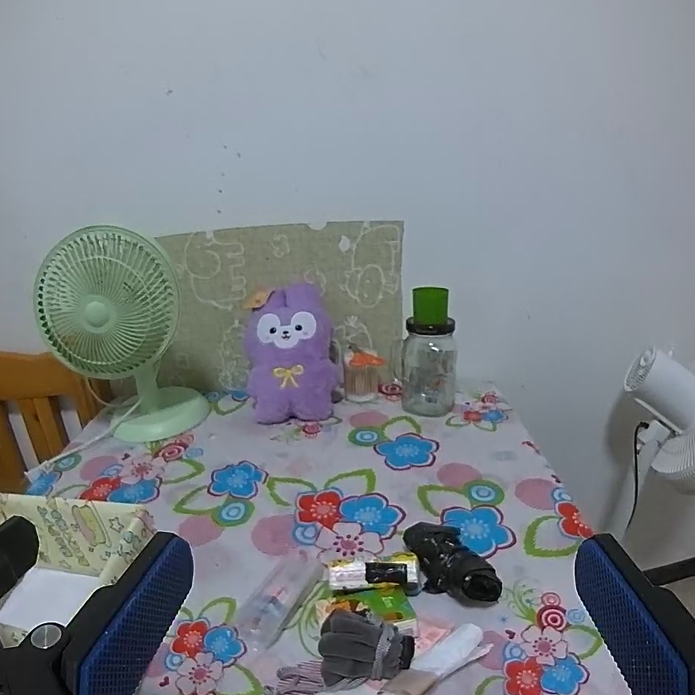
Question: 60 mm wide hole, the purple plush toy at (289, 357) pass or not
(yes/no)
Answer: no

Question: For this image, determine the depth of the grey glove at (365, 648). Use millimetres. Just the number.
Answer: 271

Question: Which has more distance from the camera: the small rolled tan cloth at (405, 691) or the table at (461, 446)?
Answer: table

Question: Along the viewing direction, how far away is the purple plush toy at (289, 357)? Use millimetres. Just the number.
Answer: 664

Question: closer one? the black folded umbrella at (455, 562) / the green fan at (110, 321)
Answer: black folded umbrella

